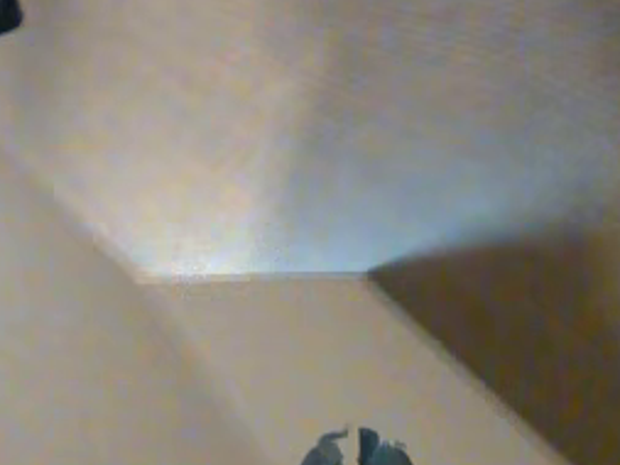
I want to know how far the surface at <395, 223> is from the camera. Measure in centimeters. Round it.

About 32 cm.

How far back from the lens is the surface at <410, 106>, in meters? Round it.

About 0.32 m.

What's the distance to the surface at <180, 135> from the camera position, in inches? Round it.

About 19 in.

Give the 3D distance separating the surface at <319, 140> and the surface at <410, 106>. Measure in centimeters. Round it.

About 6 cm.

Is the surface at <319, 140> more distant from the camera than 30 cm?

Yes.

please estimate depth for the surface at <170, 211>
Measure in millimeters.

About 499 mm.

